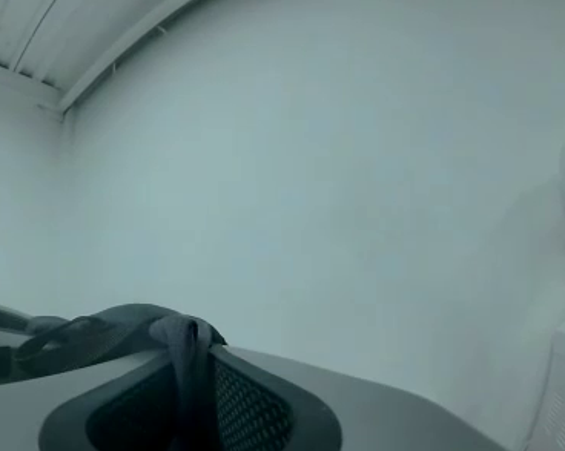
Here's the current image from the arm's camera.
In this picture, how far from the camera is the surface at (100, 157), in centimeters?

Close to 115.3 centimeters.

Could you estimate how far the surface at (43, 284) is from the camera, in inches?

Depth: 41.6 inches.

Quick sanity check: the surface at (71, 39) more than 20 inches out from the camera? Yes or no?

Yes.

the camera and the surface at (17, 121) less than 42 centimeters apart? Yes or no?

No.

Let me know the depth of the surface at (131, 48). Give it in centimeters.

I'd estimate 120.2 centimeters.

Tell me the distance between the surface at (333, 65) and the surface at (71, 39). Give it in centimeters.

About 187.3 centimeters.

